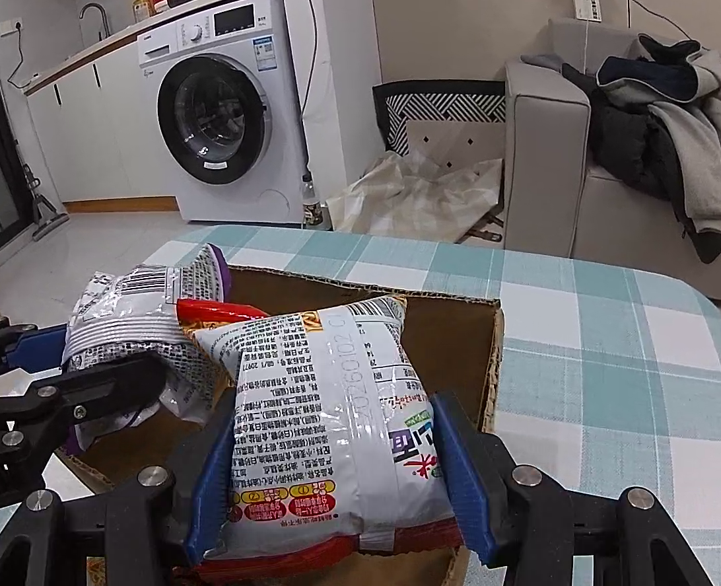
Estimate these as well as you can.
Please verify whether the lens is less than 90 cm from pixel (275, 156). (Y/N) N
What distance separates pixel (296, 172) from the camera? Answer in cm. 153.3 cm
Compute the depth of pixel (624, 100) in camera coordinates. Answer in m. 0.938 m
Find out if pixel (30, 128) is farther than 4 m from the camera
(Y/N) N
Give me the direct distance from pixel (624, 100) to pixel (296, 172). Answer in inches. 48.1 in
